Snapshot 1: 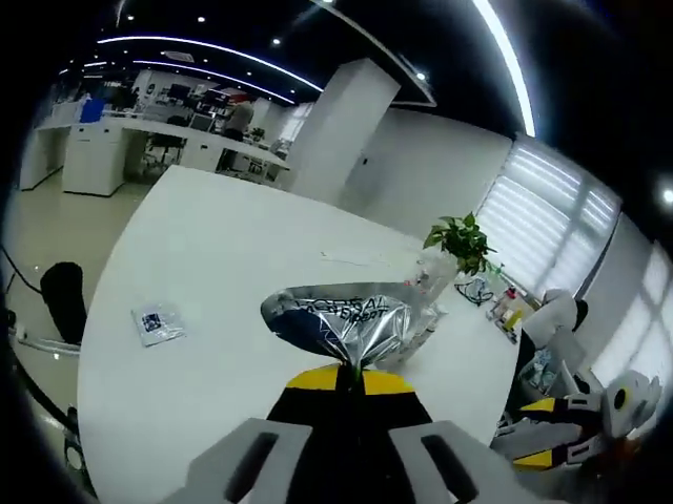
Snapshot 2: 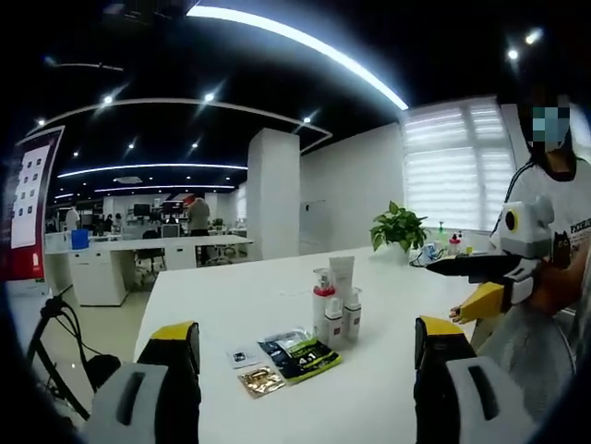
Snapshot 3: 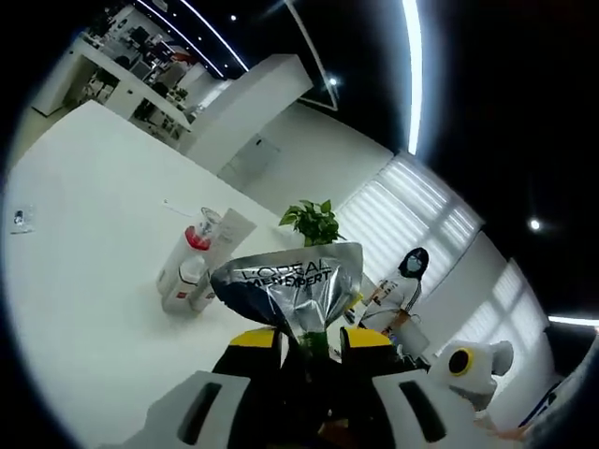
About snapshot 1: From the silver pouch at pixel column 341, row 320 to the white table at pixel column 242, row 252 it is 36 cm.
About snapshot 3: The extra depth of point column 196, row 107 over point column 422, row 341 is 145 cm.
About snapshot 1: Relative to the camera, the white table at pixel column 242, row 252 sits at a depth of 40 cm.
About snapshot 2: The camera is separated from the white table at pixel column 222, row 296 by 62 cm.
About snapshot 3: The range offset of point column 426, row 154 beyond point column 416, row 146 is 36 cm.
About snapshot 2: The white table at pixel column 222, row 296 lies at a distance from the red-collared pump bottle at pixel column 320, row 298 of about 42 cm.
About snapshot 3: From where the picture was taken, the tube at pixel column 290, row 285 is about 11 cm away.
